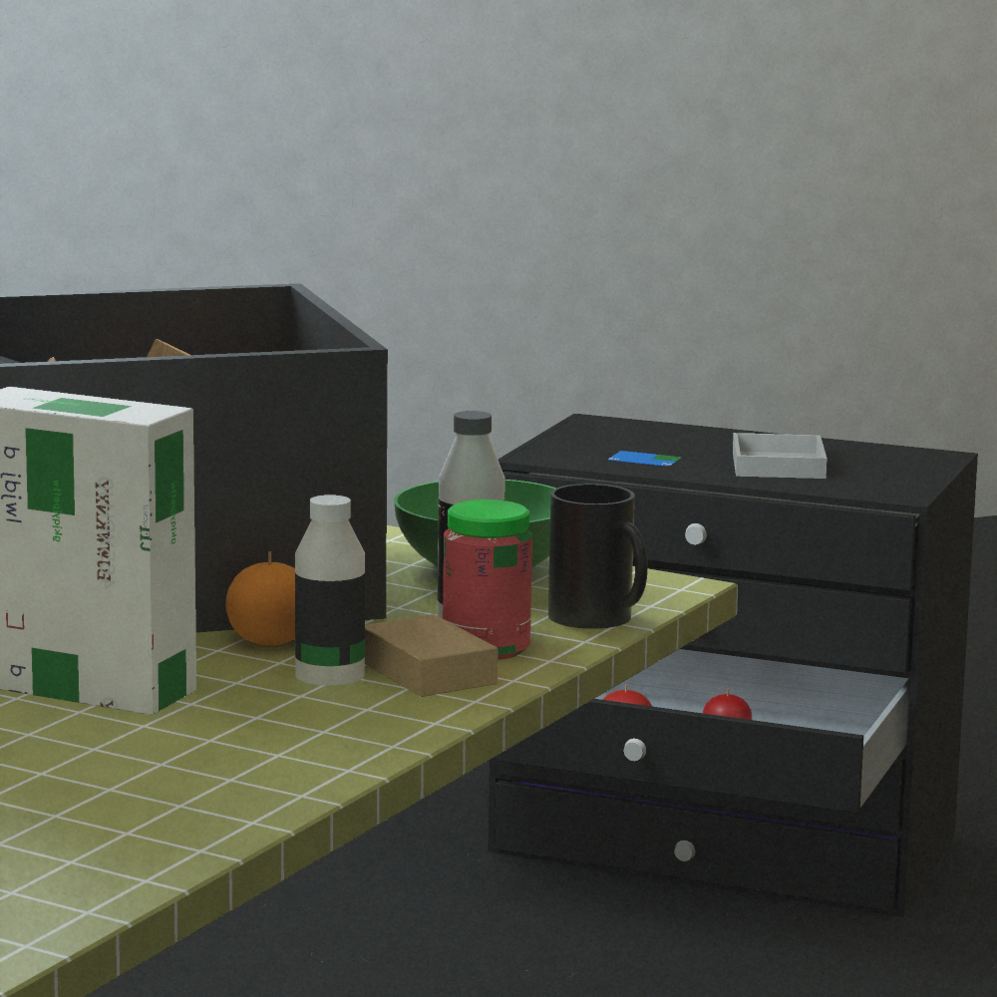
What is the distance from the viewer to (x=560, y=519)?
2193 millimetres

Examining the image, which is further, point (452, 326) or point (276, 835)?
point (452, 326)

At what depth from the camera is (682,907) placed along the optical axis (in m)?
3.598

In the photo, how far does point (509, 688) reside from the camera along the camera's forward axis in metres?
2.055

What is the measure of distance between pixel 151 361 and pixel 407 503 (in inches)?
13.81

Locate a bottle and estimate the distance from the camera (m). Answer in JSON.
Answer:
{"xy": [329, 597], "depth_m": 2.038}

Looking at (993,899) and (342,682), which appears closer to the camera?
(342,682)

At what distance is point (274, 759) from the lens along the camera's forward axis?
1.899 m

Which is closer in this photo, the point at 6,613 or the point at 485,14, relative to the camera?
the point at 6,613

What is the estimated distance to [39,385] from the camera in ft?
6.862

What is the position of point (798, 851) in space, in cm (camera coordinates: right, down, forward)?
(38.9, 45.9, 359.8)

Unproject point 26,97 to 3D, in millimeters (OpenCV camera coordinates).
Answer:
(-778, -661, 4563)

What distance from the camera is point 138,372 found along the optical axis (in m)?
2.111

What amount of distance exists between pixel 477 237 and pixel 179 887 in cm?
335.8

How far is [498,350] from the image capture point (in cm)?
502.7

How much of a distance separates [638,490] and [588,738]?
0.347m

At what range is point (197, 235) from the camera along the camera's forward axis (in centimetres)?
474.1

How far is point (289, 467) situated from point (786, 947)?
153.2 cm

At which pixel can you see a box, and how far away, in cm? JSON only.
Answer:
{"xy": [430, 655], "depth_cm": 203.5}
